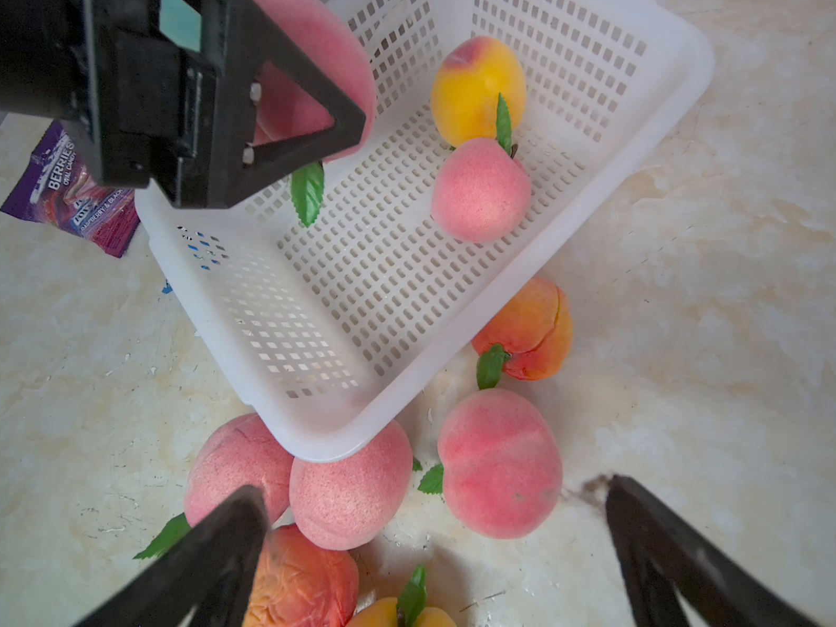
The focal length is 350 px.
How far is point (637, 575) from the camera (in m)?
0.081
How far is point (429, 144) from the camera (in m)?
0.358
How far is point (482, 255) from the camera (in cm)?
31.5
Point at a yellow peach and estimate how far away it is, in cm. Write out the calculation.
Position in the image: (480, 73)
Endpoints: (431, 100), (524, 77)
Size in the image = sqrt((524 - 431)^2 + (100 - 77)^2) = 96 px
True size: about 7.9 cm
Distance = focal length * true size / size in the image = 350 * 7.9 / 96 = 28.8 cm
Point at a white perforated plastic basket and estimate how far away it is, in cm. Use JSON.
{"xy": [332, 312], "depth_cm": 32.1}
